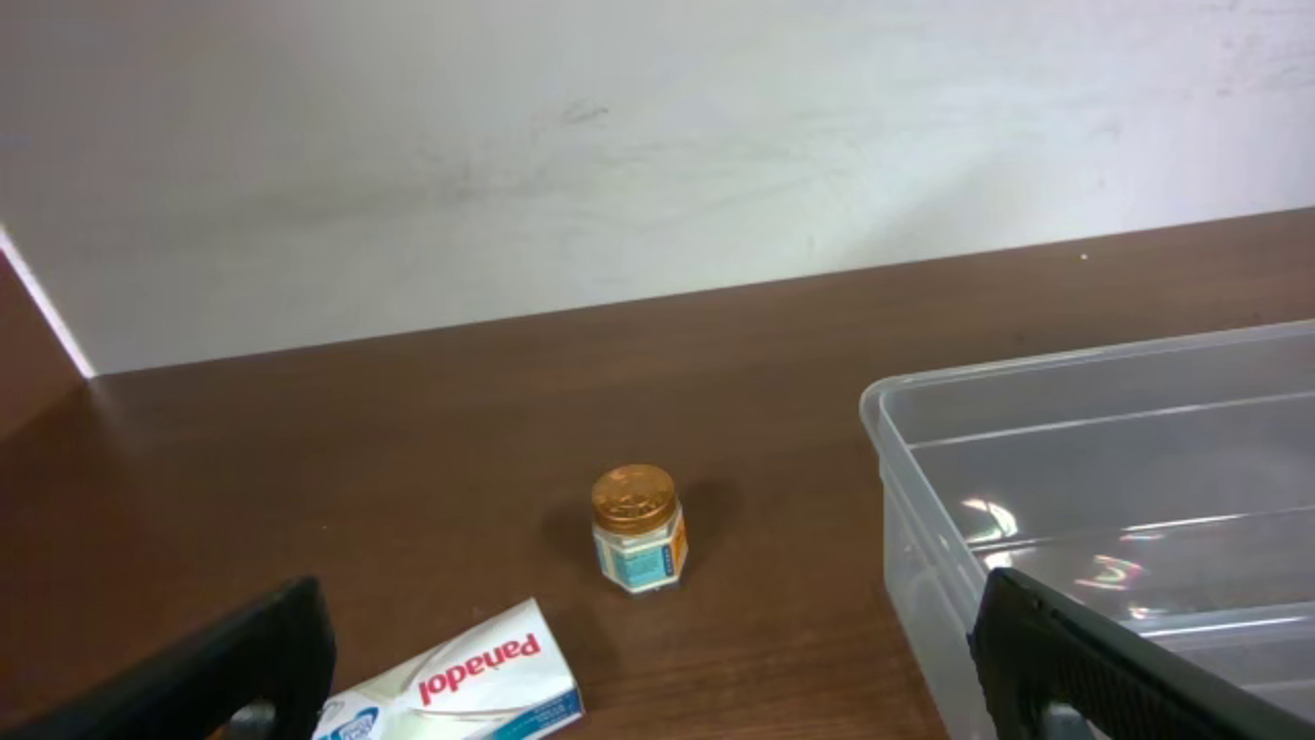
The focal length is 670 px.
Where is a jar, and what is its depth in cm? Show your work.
Location: (642, 545)
Opposite edges: (626, 468), (650, 589)
Size in pixels = √((650 - 626)² + (589 - 468)²) = 123 px
Physical size ≈ 5.8 cm
Distance from the camera = focal length · physical size / size in pixels = 670 · 5.8 / 123 = 31.6 cm
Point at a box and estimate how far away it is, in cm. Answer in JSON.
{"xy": [1102, 469], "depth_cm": 29.7}
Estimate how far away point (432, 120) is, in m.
0.564
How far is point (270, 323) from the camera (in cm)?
64.4
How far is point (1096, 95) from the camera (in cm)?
57.3
